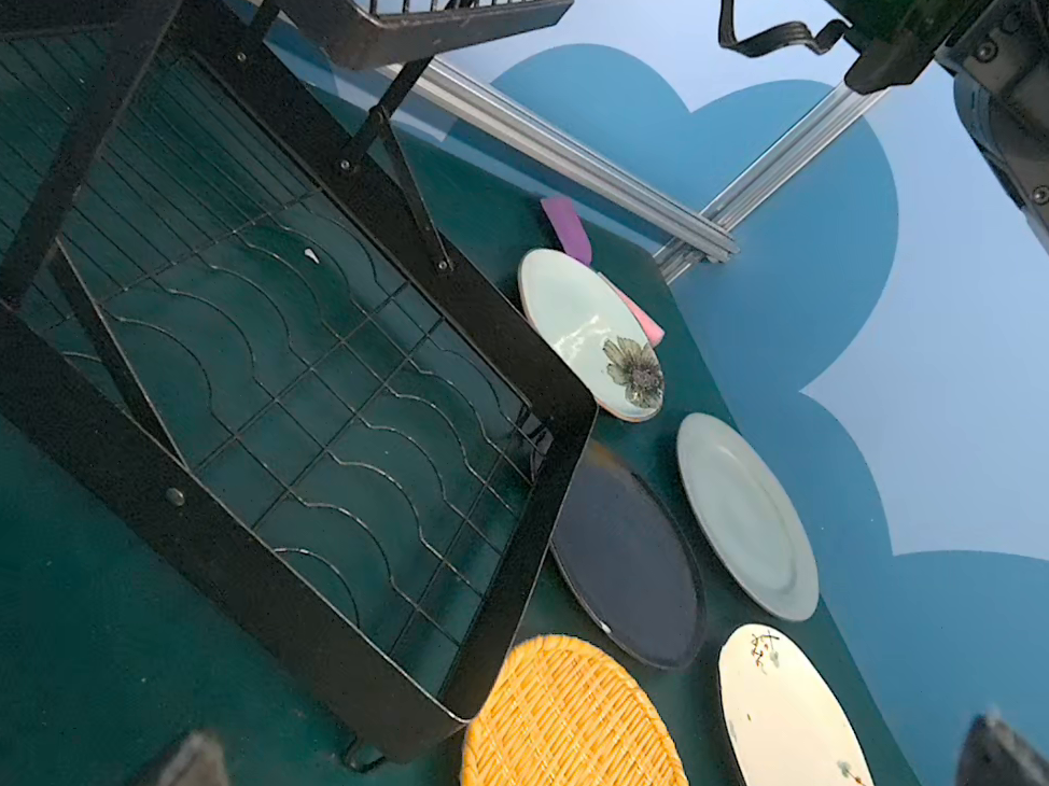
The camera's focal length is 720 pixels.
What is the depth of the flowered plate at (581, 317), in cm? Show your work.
True span: about 19.8 cm
Edges: (527, 254), (659, 408)
Span in the image = sqrt((659 - 527)^2 + (408 - 254)^2) = 203 px
Depth = focal length * true span / span in the image = 720 * 19.8 / 203 = 70.2 cm
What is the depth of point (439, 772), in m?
0.370
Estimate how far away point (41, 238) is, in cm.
25.9
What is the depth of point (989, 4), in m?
0.221
